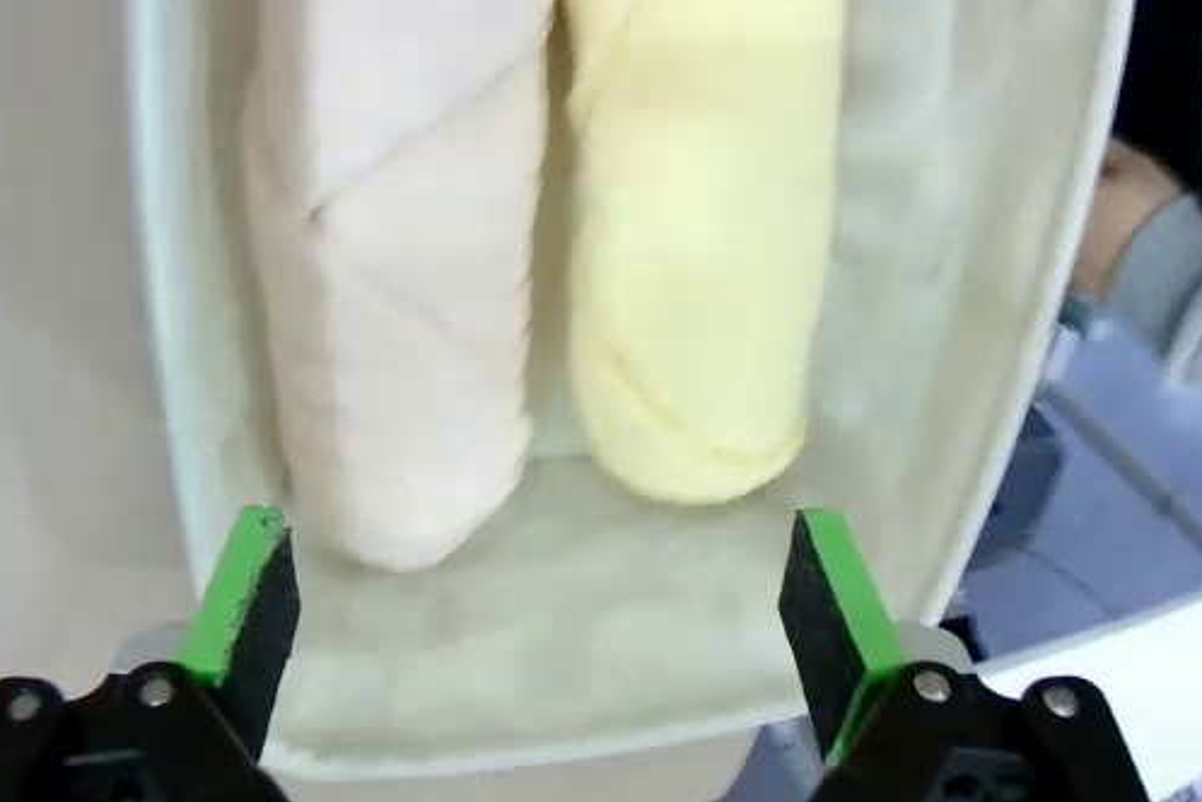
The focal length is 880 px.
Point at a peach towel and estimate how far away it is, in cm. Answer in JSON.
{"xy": [394, 179], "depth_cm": 19.9}
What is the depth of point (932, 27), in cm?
25.4
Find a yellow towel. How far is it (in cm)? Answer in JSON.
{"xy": [701, 131], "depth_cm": 21.7}
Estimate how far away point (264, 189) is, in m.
0.206
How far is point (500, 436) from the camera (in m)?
0.251
